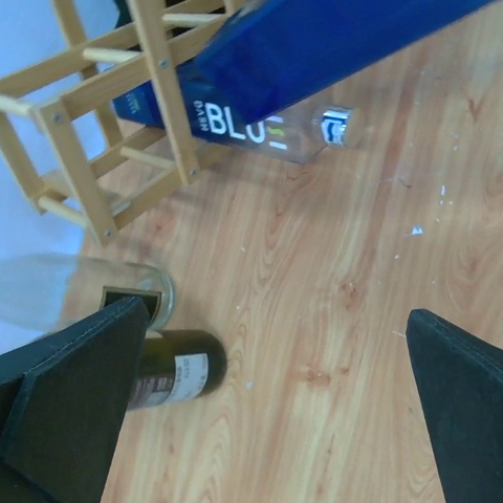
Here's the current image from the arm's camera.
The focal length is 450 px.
Q1. Left or right of the gripper: the wine bottle near (181, 372)?
a) right
b) left
A1. b

Q2. Along the tool's pointing axis, how far past the tip is the wine bottle near (181, 372)?
a) 10.9 centimeters
b) 7.7 centimeters
c) 5.4 centimeters
d) 15.5 centimeters
A2. a

